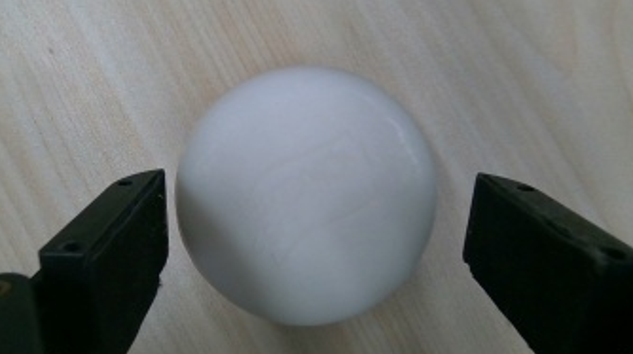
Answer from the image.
Question: For my lab report, what is the width of the round white soap bar at (306, 177)?
Answer: 6.3 cm

Question: Could you estimate how far the round white soap bar at (306, 177) is from the camera?
Answer: 9.7 cm

